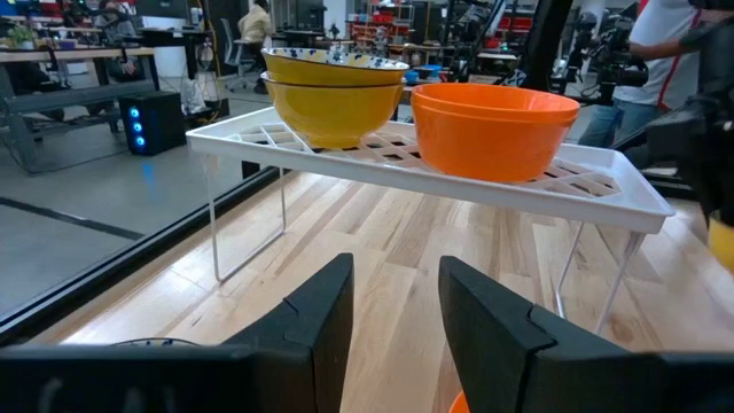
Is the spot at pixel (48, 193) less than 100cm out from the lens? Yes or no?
no

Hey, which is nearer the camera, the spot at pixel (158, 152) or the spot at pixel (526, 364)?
the spot at pixel (526, 364)

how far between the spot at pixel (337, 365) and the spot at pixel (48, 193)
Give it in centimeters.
320.9cm

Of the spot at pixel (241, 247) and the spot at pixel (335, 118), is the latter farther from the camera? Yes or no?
no

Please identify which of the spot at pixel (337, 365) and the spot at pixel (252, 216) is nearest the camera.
the spot at pixel (337, 365)

